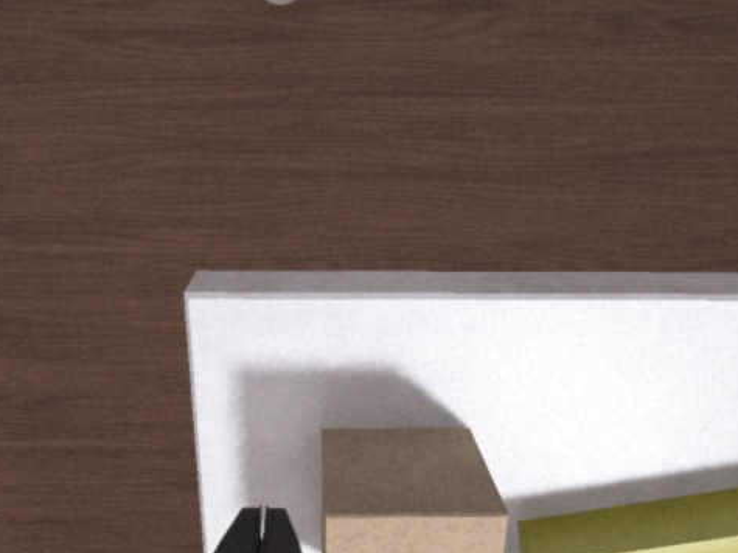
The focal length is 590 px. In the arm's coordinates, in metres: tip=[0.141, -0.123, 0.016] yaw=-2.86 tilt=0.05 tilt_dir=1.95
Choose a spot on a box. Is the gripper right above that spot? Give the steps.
Box: at (409, 544)
Spot straight below the gripper: (279, 378)
Offset right in the picture ≈ 0.046 m
Offset up in the picture ≈ -0.033 m
Picture right, in the arm's axes = (cos(yaw), sin(yaw)) = (cos(-2.86), sin(-2.86)) = (-0.961, -0.278)
Picture up, in the arm's axes = (-sin(yaw), cos(yaw)) = (0.278, -0.961)
Move = offset right · picture right + offset up · picture up = 0.046 · (-0.961, -0.278) + (-0.033) · (0.278, -0.961) = (-0.053, 0.019) m
Goal = tip + move = (0.141, -0.123) + (-0.053, 0.019) = (0.088, -0.104) m
Length of the move = √((-0.053)² + 0.019²) = 0.056 m
Lined up (within 0.02 m)? 0.056 ≥ 0.02, so no
